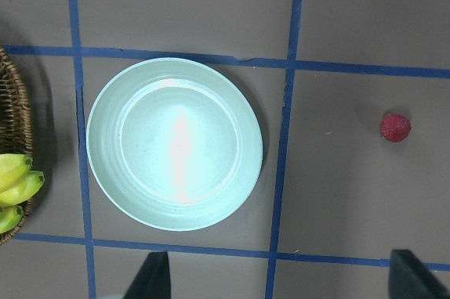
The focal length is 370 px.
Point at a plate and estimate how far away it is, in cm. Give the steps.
Pixel: (173, 138)
Endpoints: (110, 80), (237, 208)
Apparent size = sqrt((237 - 110)**2 + (208 - 80)**2) = 180 px
Actual size ~ 19.5 cm
Depth = focal length * actual size / apparent size = 370 * 19.5 / 180 = 40.1 cm
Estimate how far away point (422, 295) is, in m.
0.115
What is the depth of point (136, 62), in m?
0.403
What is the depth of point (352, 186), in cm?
43.6
